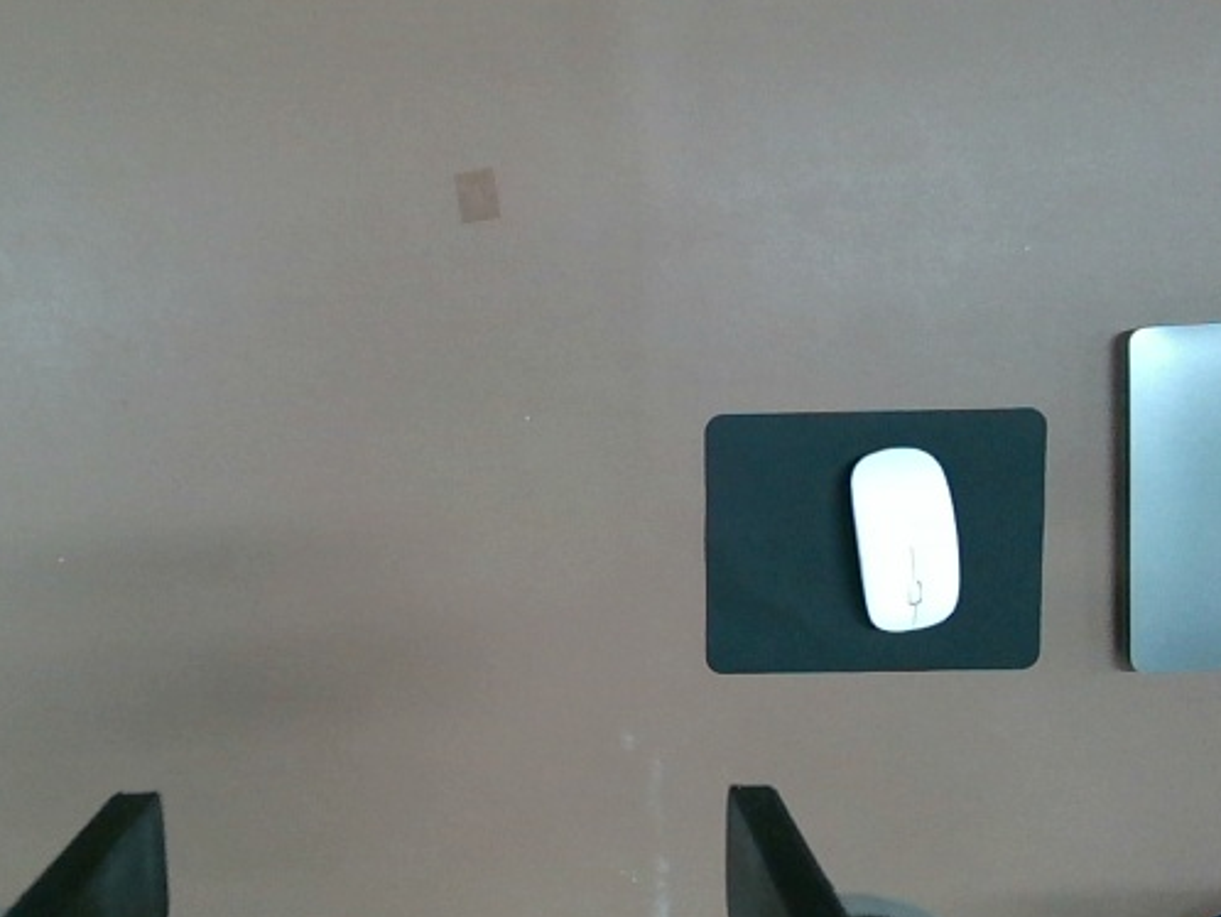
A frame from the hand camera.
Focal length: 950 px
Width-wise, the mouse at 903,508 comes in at 6.0cm.
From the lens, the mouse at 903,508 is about 56.2cm away.
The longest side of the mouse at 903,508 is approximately 11.0cm.
